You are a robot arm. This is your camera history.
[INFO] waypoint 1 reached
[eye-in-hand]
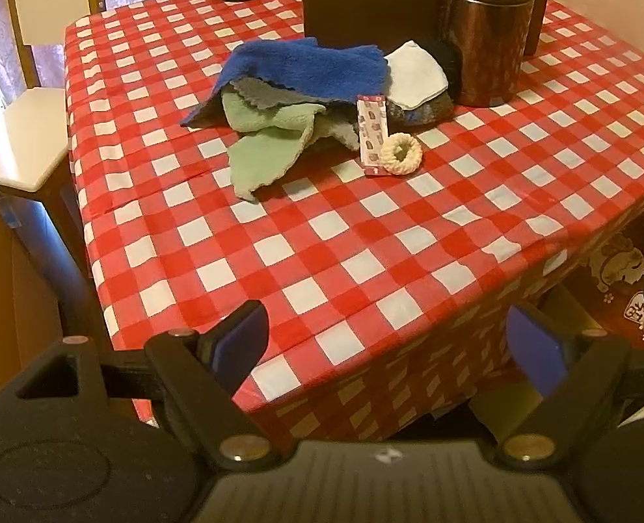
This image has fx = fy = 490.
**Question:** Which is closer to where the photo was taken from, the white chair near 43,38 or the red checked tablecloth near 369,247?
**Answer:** red checked tablecloth

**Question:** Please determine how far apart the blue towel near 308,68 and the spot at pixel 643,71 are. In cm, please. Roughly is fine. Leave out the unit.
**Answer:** 54

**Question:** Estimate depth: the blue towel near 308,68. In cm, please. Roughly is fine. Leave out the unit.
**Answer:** 50

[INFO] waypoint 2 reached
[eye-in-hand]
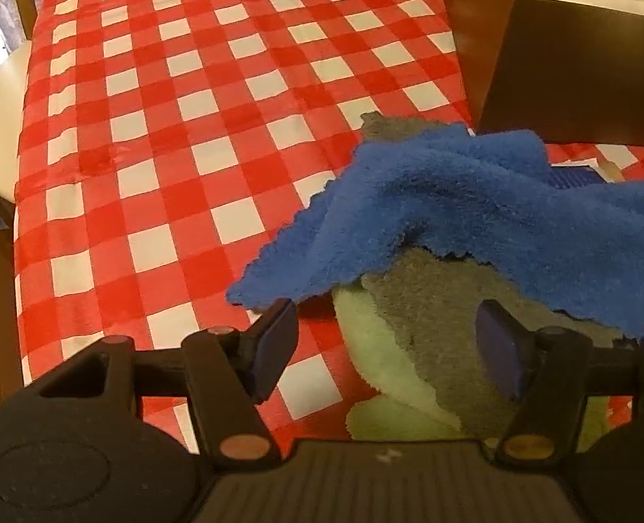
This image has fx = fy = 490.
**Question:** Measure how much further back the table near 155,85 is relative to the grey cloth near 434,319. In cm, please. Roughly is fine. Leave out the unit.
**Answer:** 16

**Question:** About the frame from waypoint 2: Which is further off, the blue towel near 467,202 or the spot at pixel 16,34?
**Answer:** spot at pixel 16,34

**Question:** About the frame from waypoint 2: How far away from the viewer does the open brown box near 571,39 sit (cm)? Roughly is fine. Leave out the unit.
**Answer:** 24

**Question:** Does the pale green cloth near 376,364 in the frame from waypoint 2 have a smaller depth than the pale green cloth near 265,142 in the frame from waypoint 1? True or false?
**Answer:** true

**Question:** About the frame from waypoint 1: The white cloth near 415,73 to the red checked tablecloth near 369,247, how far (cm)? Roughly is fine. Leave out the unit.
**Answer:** 22

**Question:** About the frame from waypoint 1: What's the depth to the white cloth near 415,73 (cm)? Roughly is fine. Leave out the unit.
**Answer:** 51

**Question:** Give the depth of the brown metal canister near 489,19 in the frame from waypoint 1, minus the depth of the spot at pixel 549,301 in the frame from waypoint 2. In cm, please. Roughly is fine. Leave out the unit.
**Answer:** 23

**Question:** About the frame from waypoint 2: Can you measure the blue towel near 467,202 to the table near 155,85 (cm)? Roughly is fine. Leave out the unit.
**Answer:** 27

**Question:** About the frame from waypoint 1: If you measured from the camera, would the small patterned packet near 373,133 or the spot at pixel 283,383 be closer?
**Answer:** spot at pixel 283,383

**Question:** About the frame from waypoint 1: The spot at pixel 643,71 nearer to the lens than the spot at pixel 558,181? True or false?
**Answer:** false

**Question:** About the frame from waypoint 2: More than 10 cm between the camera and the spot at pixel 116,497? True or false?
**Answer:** false

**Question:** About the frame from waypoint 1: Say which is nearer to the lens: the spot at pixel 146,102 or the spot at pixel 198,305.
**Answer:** spot at pixel 198,305

